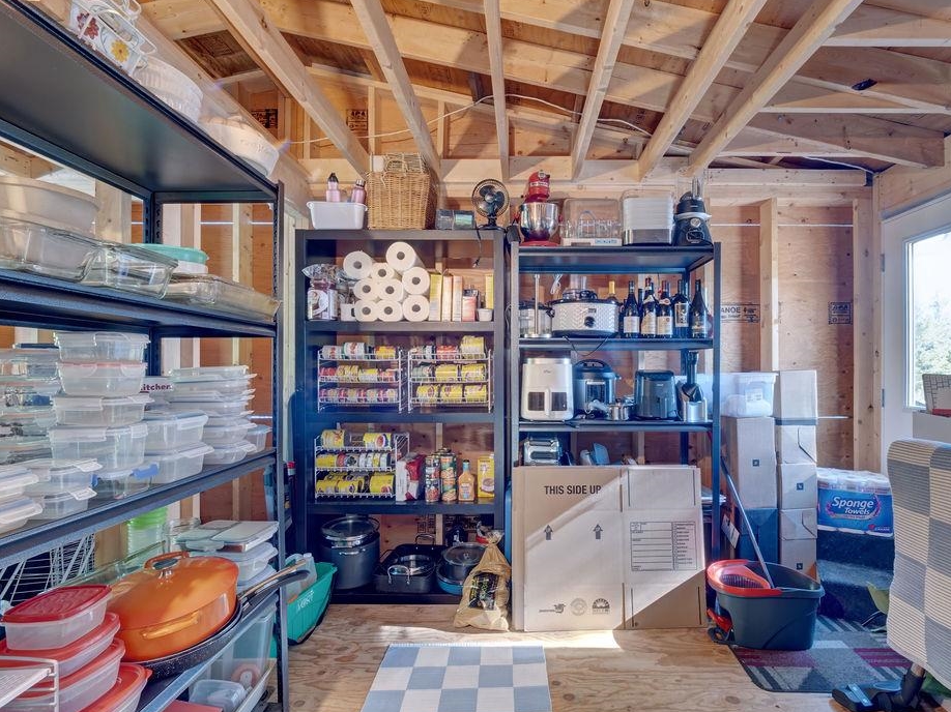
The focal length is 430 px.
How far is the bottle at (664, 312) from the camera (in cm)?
217.0
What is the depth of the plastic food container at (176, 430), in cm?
104.7
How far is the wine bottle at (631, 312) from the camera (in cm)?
216.2
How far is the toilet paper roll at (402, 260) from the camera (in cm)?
218.5
